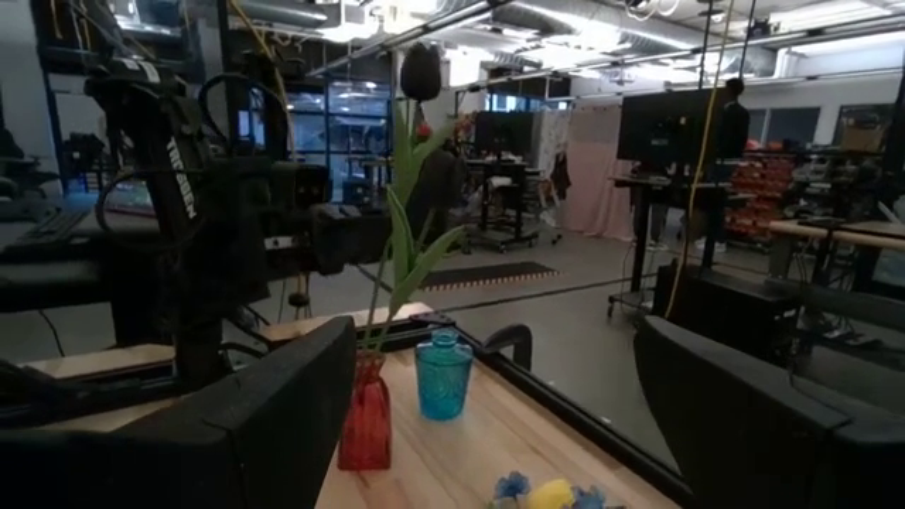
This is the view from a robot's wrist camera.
best vertical move in the frame to get closer to the blue vase at <444, 355>: down
Gripper direction (vertical, image) to get closer to the red vase at <365, 437>: down.
The blue vase at <444, 355> is, relative to the gripper in this image, on the left.
The gripper backs away from the red vase at <365, 437> by moving to the right.
